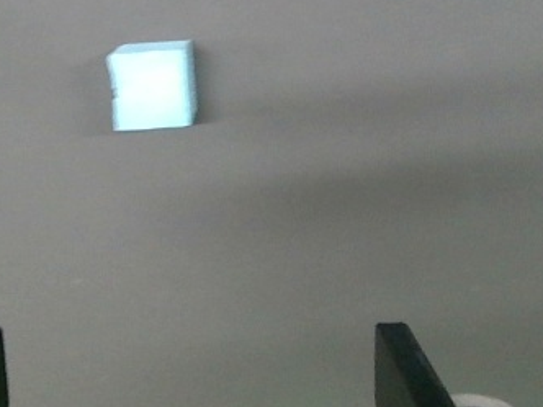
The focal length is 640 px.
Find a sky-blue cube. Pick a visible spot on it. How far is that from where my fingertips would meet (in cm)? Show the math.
Where the fingertips would meet: at (192, 365), depth ~ 16.4 cm
Sky-blue cube: at (152, 74), depth ~ 49.7 cm
Forward = object depth - fingertip depth = 49.7 - 16.4 = 33.3 cm
Right of the fingertips ~ -5.2 cm
Down from the fingertips ~ -10.3 cm
Distance = sqrt(forward**2 + right**2 + down**2) = sqrt(33.3**2 + (-5.2)**2 + (-10.3)**2) = 35.2 cm
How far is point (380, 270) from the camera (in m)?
0.608
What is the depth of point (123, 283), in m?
0.613
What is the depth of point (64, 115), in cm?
56.9
